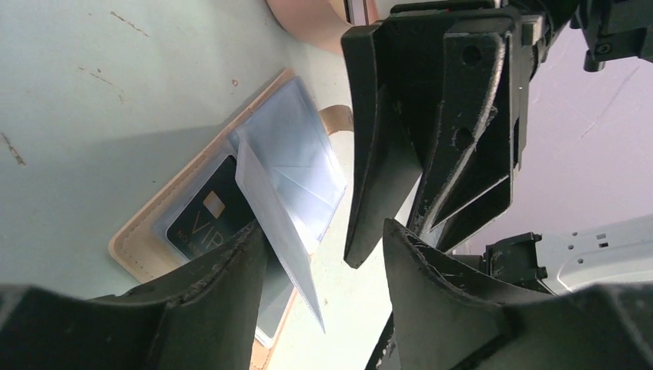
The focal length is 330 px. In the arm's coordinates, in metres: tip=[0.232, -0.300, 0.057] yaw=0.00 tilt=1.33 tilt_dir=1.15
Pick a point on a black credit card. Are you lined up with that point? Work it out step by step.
Black credit card: pixel (216, 213)
Going straight down, the gripper lands at: (239, 230)
Gap right in the picture ~ -0.023 m
Gap up in the picture ~ 0.006 m
Picture right, in the arm's axes = (cos(yaw), sin(yaw)) = (cos(0.00), sin(0.00)) = (1.000, 0.000)
Picture up, in the arm's axes = (-sin(yaw), cos(yaw)) = (0.000, 1.000)
Move = gap right * picture right + gap up * picture up = -0.023 * (1.000, 0.000) + 0.006 * (0.000, 1.000) = (-0.023, 0.006) m
New position = tip + move = (0.232, -0.300) + (-0.023, 0.006) = (0.209, -0.294) m
Distance to move = sqrt((-0.023)**2 + 0.006**2) = 0.024 m
Lined up (within 0.02 m)? 0.024 >= 0.02, so no
